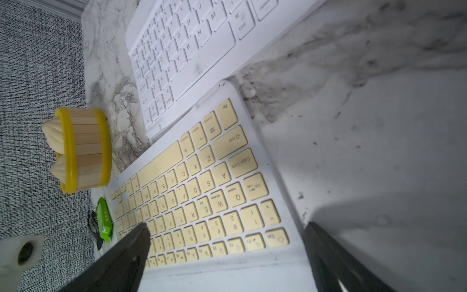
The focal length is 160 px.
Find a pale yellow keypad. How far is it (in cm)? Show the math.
Pixel: (200, 141)
Edge pixels: (194, 125), (201, 146)
Apparent size = sqrt((201 - 194)**2 + (146 - 125)**2) = 22 px
Real size ~ 1.8 cm
Depth = focal length * real size / apparent size = 160 * 1.8 / 22 = 13.1 cm
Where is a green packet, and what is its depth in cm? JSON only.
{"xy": [104, 220], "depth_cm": 31.8}
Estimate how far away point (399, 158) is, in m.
0.07
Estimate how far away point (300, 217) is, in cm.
8.8
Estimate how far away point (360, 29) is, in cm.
7.0
